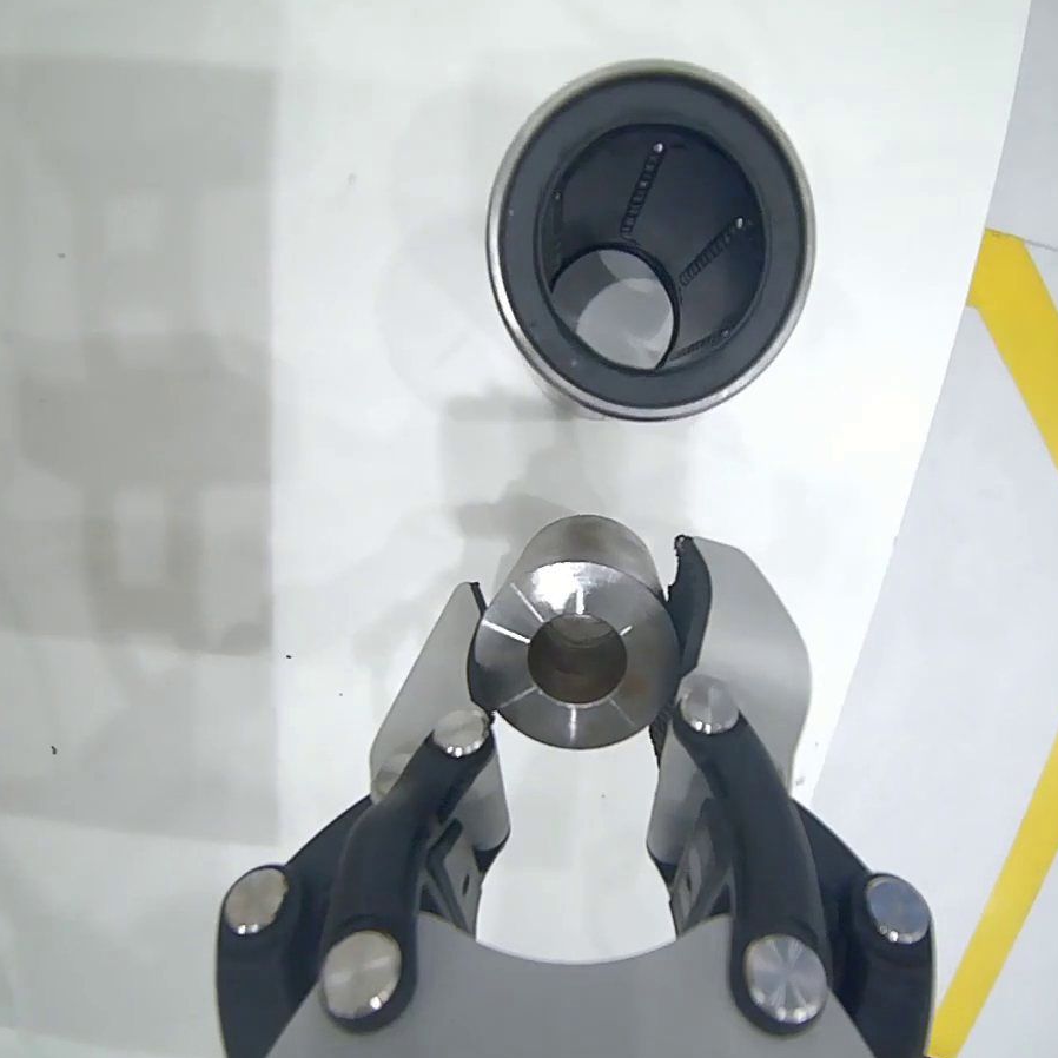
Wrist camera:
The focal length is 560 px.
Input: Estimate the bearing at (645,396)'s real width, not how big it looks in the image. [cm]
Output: Side to side, the width of the bearing at (645,396) is about 5.1 centimeters.
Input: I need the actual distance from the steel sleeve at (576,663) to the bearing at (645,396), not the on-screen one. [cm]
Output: The real-world distance between the steel sleeve at (576,663) and the bearing at (645,396) is approximately 4.7 centimeters.
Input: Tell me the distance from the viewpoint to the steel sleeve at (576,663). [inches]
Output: The distance between the lens and the steel sleeve at (576,663) is 4.0 inches.
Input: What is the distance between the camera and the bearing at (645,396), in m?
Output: Measured from the camera, the bearing at (645,396) is 0.091 meters away.
